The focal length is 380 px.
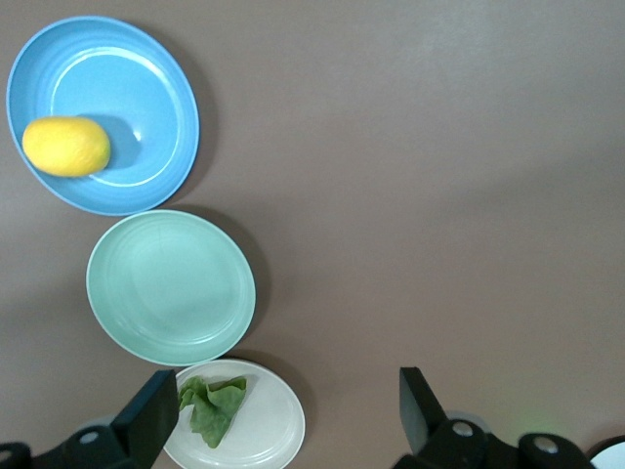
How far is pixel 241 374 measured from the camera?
488 millimetres

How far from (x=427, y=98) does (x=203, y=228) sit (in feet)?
0.939

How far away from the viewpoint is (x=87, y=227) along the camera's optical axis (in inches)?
17.62

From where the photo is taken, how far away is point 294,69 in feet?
1.308

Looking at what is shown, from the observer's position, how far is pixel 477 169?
0.424 meters

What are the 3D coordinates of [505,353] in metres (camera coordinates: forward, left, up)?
(0.487, -0.247, -0.152)

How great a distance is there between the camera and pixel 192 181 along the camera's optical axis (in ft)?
1.415

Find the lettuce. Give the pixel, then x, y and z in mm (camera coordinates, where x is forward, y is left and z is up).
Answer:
[212, 406], at (484, 132, -220)

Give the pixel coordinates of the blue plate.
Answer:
(142, 98)

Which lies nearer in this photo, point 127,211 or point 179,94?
point 179,94

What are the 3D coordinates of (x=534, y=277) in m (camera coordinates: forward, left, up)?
(0.458, -0.268, -0.050)

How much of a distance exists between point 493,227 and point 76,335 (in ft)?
1.770

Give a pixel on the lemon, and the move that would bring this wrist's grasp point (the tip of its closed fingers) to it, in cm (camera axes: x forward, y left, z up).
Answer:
(65, 146), offset (21.4, 24.0, 15.0)

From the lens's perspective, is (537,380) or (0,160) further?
(537,380)

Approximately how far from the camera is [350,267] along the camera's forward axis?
457mm

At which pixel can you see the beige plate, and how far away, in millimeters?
(271,422), 508 millimeters

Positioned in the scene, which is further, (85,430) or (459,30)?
(459,30)

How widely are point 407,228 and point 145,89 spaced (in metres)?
0.327

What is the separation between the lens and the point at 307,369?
19.50 inches

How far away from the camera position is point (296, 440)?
1.631 ft

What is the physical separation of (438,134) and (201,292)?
332mm
